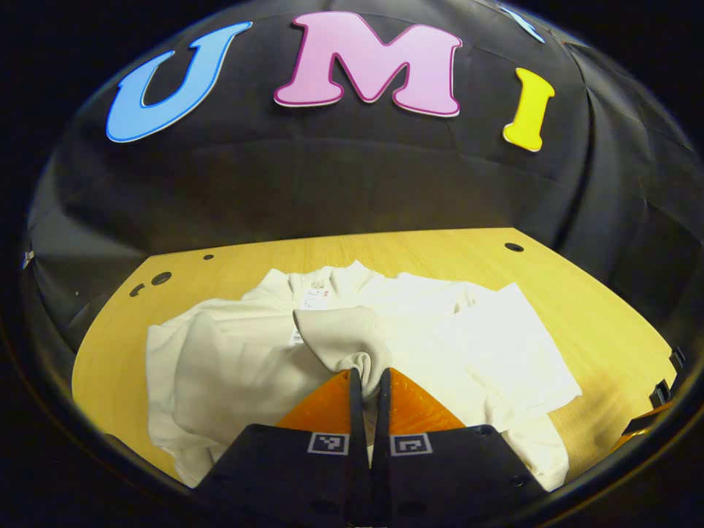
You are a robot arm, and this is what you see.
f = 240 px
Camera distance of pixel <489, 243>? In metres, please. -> 0.488 m, roughly.
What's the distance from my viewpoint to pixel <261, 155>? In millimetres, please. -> Maybe 364 mm.
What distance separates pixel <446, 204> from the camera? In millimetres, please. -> About 509 mm from the camera.
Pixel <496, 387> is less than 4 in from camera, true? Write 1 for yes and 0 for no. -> 0
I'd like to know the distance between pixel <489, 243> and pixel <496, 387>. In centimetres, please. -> I get 41.6 cm.
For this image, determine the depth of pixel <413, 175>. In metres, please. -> About 0.448 m from the camera.
